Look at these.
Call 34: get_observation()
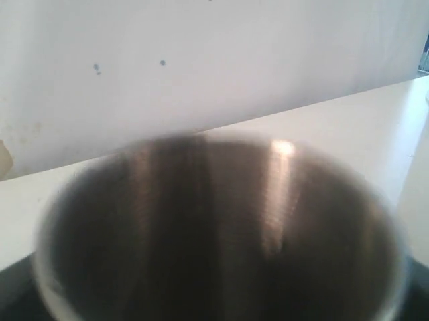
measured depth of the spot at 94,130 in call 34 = 381 mm
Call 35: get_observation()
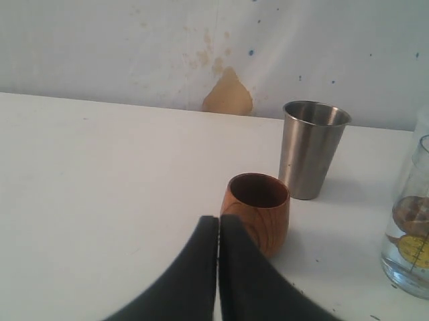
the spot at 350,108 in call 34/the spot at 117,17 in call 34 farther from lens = The spot at 350,108 in call 34
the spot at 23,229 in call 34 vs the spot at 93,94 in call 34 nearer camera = The spot at 23,229 in call 34
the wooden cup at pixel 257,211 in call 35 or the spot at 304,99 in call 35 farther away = The spot at 304,99 in call 35
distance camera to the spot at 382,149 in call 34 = 407 mm
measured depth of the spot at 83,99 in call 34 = 357 mm
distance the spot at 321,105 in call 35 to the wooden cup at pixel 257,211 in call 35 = 214 mm
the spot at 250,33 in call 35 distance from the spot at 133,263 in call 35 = 511 mm
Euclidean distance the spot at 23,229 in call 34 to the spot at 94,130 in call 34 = 140 mm
